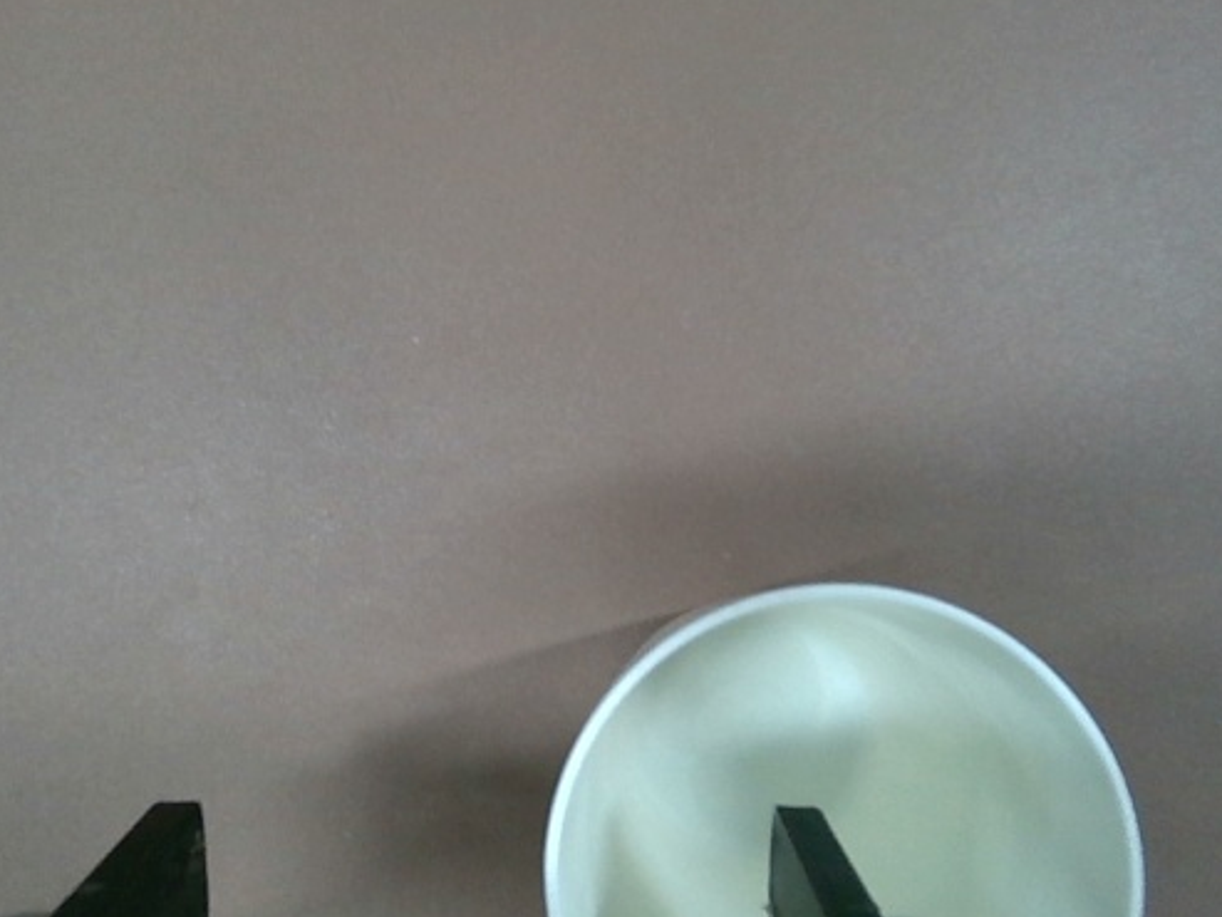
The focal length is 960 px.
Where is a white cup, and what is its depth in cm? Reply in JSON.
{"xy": [873, 707], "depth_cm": 20.0}
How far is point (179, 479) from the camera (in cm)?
21.2
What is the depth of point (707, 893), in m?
0.197
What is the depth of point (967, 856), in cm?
18.2
